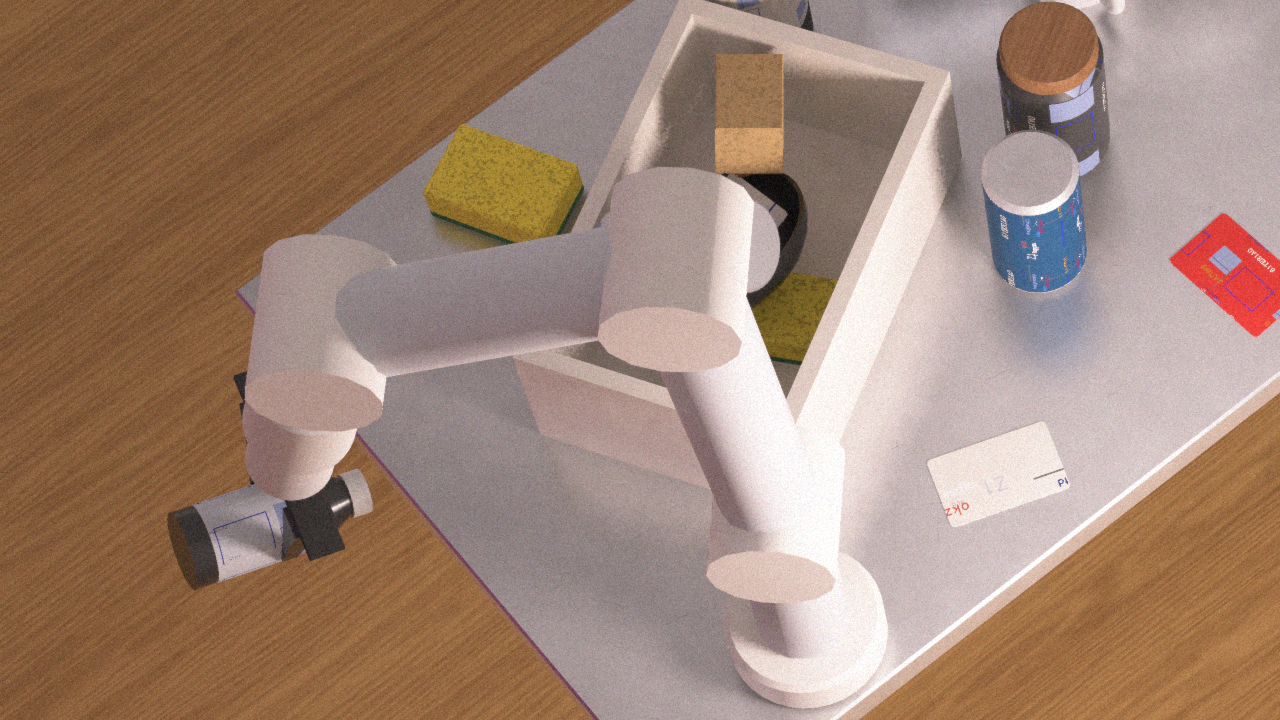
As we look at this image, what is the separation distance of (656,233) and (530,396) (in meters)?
0.56

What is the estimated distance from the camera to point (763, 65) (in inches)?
118.14

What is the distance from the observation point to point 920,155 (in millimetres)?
2967

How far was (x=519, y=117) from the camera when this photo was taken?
123.77 inches

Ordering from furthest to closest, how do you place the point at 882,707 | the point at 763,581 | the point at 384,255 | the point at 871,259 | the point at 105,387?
the point at 105,387 → the point at 882,707 → the point at 871,259 → the point at 763,581 → the point at 384,255

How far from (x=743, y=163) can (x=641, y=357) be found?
21.28 inches

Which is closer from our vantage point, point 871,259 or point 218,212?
point 871,259

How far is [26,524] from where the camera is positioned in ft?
12.82

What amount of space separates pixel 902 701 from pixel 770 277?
2.987 feet

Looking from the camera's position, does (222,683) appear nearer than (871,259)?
No

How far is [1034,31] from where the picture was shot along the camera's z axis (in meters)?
2.96

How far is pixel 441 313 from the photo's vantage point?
2.49 meters

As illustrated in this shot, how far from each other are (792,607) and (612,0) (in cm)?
136.3

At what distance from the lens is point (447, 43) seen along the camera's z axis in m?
4.08

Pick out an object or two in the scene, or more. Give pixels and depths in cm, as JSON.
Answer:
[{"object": "jar", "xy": [1055, 78], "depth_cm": 294.1}, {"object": "card", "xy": [998, 474], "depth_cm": 296.3}]

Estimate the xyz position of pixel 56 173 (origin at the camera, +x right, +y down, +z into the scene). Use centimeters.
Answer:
(-54.7, -17.5, 407.0)

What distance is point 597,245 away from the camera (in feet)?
8.06

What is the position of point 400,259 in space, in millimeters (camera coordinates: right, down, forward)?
(-171, -72, 3104)
